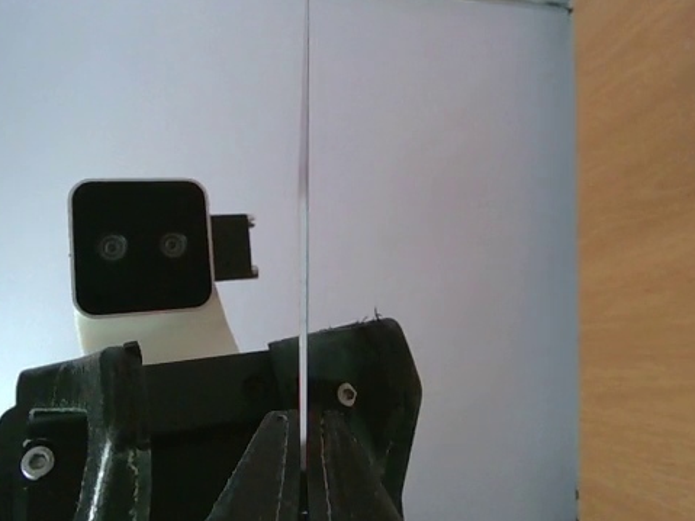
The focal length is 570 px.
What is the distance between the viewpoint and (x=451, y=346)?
0.707 meters

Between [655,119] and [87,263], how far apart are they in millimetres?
551

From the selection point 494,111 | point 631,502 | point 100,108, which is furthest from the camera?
point 494,111

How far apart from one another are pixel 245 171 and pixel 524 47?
0.424 m

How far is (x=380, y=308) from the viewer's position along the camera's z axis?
704mm

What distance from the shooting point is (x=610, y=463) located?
0.575m

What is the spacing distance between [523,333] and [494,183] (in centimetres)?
19.3

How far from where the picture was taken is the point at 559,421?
708 millimetres

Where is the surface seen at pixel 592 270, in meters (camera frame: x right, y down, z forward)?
(0.264, 0.011, 0.639)

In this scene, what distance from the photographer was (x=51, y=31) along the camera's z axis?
2.265ft

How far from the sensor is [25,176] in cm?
65.5

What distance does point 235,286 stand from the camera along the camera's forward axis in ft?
2.237

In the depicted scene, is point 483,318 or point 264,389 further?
point 483,318

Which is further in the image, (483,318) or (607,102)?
(483,318)

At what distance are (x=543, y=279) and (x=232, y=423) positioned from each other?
644 millimetres

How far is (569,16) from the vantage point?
0.812m

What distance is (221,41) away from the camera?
0.732m

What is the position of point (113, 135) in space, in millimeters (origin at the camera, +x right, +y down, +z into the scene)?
(-291, -155, 684)

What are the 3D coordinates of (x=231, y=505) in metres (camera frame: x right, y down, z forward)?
(-0.013, 0.028, 0.064)

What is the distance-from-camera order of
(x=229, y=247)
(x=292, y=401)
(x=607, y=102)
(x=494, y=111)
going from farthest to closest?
(x=494, y=111) → (x=607, y=102) → (x=229, y=247) → (x=292, y=401)

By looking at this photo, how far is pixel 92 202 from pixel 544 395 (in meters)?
0.651

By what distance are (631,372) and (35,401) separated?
1.813ft

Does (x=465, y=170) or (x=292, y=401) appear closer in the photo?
(x=292, y=401)
